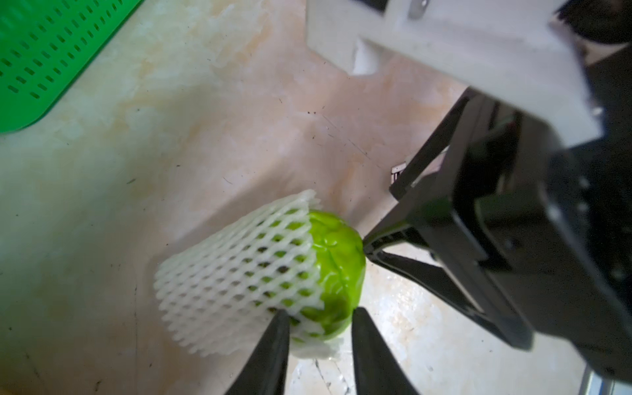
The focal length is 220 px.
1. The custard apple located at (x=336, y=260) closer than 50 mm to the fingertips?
Yes.
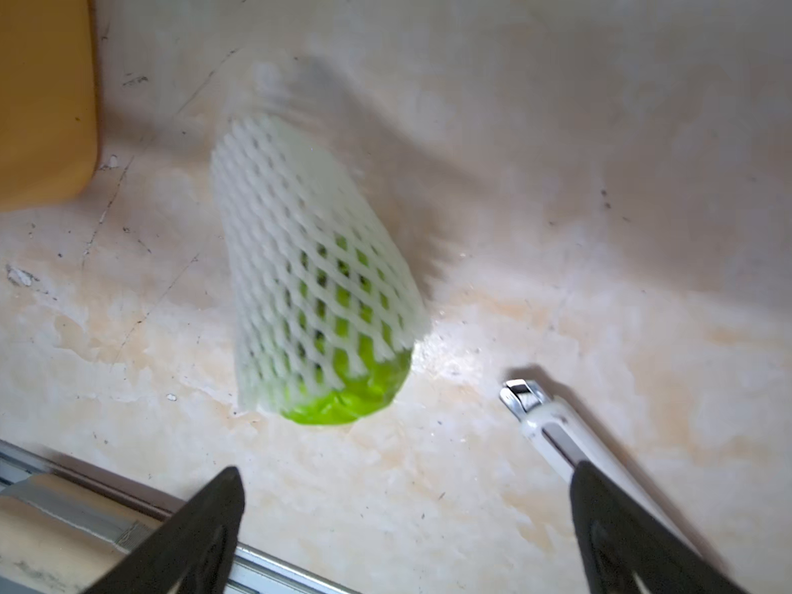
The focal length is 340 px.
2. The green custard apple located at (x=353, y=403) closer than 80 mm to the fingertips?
Yes.
